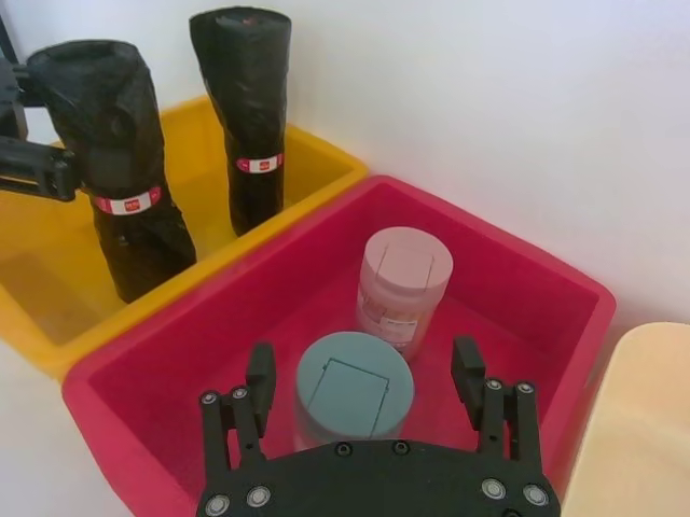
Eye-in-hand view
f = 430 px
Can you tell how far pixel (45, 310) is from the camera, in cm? 27.8 centimetres
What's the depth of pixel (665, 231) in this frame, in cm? 22.7 centimetres
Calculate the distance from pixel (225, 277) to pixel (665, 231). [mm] 239 millimetres
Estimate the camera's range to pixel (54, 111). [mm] 189 millimetres
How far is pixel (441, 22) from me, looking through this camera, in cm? 24.7 centimetres
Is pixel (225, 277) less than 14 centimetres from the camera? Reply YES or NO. NO
